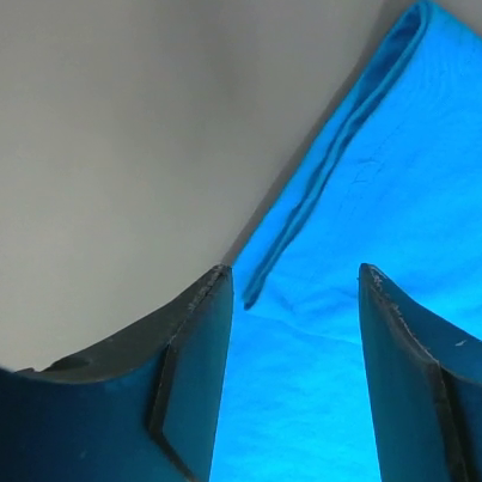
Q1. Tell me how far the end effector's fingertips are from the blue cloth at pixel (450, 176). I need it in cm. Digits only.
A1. 9

